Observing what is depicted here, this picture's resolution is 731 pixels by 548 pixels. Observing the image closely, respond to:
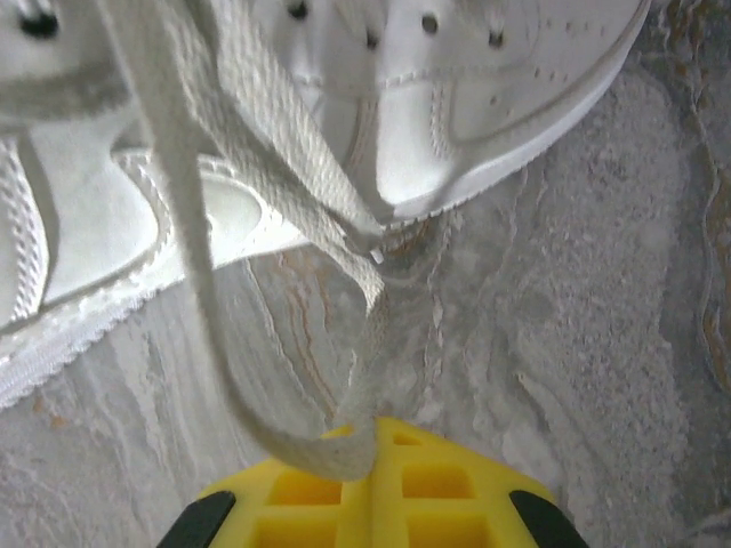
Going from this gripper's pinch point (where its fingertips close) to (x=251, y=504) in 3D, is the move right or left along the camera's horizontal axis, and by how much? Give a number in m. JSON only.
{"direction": "left", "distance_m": 0.017}

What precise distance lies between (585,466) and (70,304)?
6.14 inches

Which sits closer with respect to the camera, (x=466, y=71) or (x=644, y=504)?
(x=466, y=71)

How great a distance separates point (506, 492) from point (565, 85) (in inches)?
3.72

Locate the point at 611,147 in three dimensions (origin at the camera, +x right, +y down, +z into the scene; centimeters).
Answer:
(9.2, -4.8, 16.7)

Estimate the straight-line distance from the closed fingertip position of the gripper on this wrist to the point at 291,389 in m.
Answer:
0.054

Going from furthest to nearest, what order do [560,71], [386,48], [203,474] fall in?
[203,474] → [560,71] → [386,48]

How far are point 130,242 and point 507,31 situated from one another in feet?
0.271

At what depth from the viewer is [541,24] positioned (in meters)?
0.097

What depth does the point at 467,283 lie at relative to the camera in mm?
153

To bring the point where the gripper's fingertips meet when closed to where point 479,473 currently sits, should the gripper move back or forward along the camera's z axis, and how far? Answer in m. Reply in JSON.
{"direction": "back", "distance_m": 0.025}

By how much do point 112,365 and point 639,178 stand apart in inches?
7.65

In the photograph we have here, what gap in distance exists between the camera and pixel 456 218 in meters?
0.156

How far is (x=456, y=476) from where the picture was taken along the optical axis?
71 mm

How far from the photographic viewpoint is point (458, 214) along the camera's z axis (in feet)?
0.513

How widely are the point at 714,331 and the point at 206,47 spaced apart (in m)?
0.187

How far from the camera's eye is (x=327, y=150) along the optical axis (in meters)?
0.078

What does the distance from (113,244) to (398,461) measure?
5.9 cm

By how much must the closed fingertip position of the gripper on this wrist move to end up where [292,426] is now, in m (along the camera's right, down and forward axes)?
(-0.024, 0.012, 0.047)

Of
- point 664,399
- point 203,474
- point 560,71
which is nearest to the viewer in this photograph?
point 560,71

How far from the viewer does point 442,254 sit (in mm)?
154

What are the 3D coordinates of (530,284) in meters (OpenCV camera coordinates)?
(0.057, 0.004, 0.156)

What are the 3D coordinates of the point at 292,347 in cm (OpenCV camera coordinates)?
(-2.4, 2.3, 14.3)

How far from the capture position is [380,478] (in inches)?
2.64

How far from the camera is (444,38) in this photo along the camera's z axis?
8.6 centimetres

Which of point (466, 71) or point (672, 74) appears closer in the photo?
point (466, 71)
